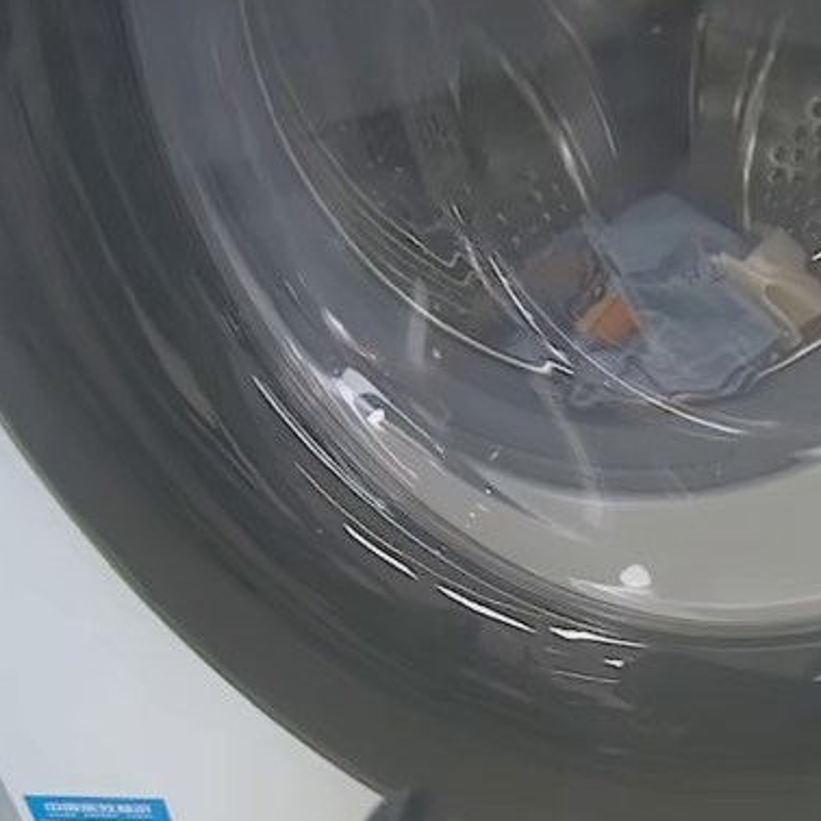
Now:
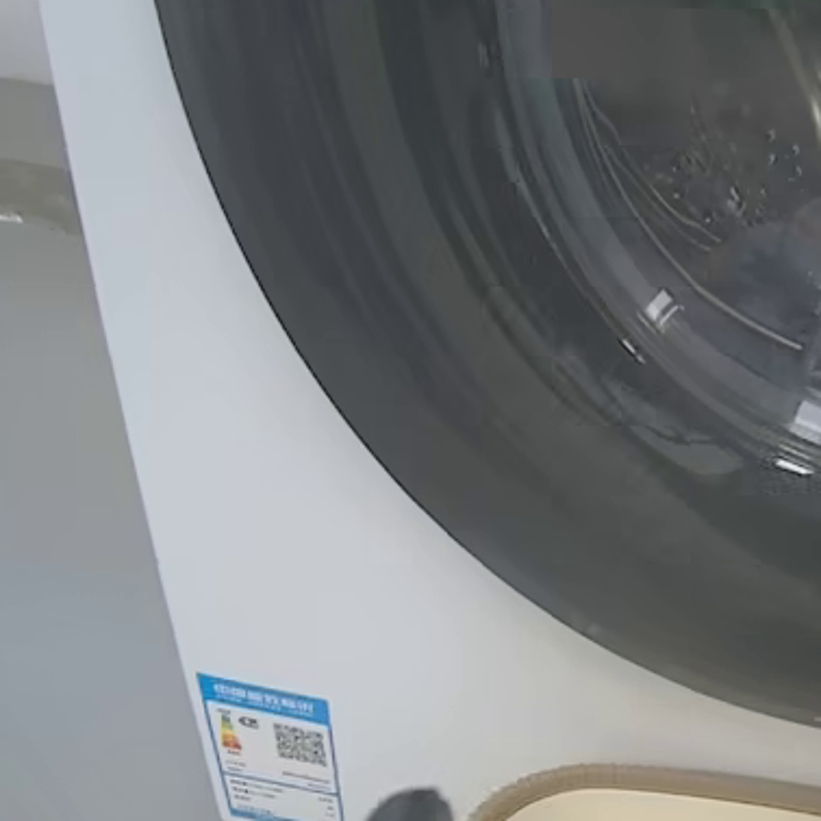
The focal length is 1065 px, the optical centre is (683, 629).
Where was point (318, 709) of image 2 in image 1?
[155, 808]
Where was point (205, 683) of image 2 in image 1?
[32, 802]
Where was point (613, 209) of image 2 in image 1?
[352, 276]
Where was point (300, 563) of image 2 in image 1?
[110, 667]
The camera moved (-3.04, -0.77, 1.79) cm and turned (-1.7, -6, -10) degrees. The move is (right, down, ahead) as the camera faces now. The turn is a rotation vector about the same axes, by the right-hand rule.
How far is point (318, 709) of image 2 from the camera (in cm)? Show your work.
Match in image 1: (155, 808)
Lens distortion: small
Corrected for the turn = (155, 808) rotated by (1.7, 6, 10) degrees = (270, 688)
Parallax in x = 270 - 318 = -48 px
Pixels from centre = 270 - 683 = -413 px
Depth = (focal length * move right - pixels from centre * move ahead) / parallax = (1065 * (-3.04) - (-413) * 1.79) / (-48) = (-3237.6 - (-739.27)) / (-48) = -2498.33 / (-48) = 52.0 cm
